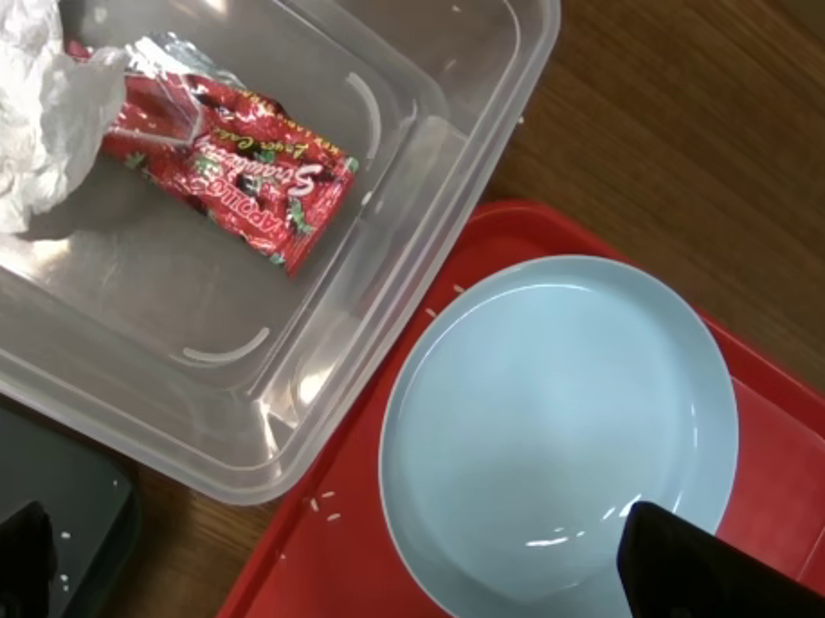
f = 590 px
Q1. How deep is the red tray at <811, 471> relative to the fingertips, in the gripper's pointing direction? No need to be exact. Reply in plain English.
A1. In the pointing direction, the distance still to close between the jaws and the red tray at <811, 471> is 19 centimeters.

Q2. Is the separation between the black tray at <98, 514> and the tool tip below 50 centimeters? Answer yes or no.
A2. yes

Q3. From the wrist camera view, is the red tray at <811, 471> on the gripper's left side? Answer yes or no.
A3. no

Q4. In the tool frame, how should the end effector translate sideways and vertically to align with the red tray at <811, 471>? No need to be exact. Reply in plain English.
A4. The alignment correction needed for the red tray at <811, 471> in the tool frame is 26 centimeters right and 14 centimeters down.

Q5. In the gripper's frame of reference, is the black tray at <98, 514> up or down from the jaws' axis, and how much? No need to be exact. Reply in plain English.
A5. The TCP, moving up or down in the gripper's frame to center on the black tray at <98, 514>, needs to go 12 centimeters down.

